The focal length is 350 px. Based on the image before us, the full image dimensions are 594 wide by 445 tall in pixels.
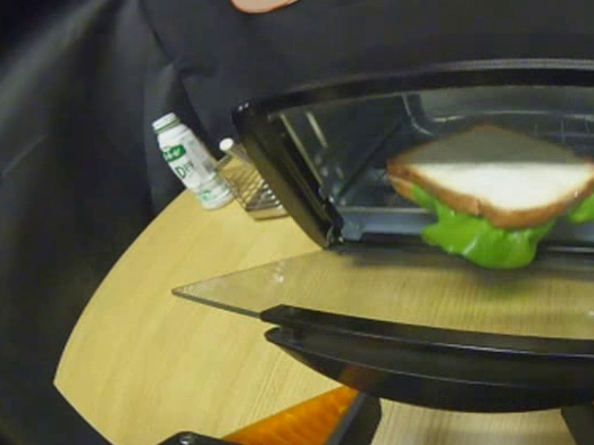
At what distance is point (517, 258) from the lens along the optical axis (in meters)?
0.197

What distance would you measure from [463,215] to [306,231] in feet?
0.648

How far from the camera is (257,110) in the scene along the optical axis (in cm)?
27.6

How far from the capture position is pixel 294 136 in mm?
313

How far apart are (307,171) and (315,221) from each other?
63 mm

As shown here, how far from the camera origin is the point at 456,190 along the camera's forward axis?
0.775ft

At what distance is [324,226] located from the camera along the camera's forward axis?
15.20 inches

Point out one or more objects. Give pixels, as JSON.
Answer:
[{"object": "wire rack", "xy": [252, 184]}, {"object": "small white bottle", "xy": [190, 161]}]

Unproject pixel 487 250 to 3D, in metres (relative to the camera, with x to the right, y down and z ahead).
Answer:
(0.132, 0.019, 0.207)

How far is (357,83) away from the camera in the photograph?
0.216 m

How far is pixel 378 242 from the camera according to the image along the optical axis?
0.376 meters

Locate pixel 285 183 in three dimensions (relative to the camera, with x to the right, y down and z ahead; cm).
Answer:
(-1.1, -3.9, 33.7)

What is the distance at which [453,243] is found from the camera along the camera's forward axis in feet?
0.737
